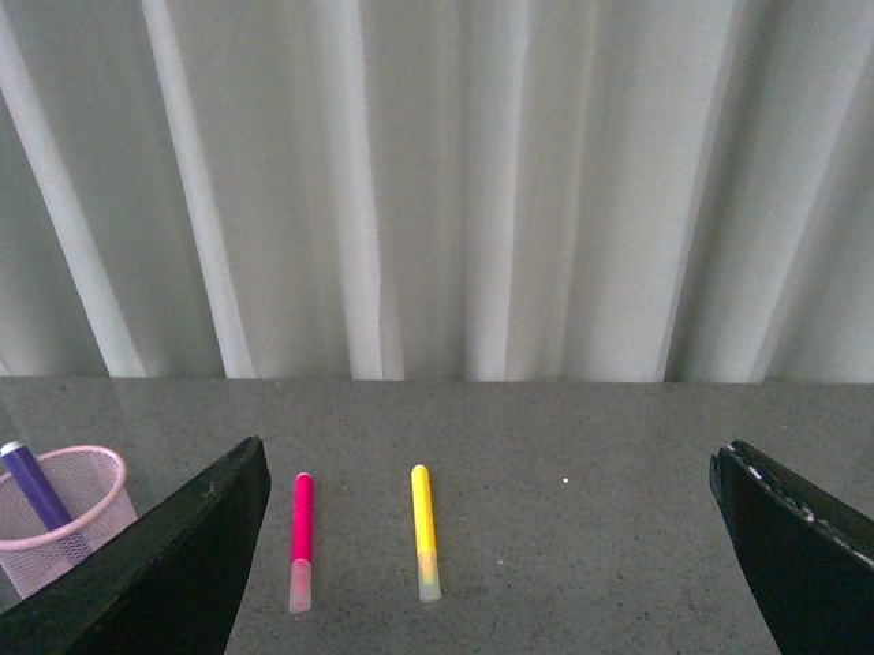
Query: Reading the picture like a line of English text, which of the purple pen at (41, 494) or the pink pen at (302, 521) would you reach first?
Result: the purple pen
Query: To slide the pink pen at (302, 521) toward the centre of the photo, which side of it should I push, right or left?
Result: left
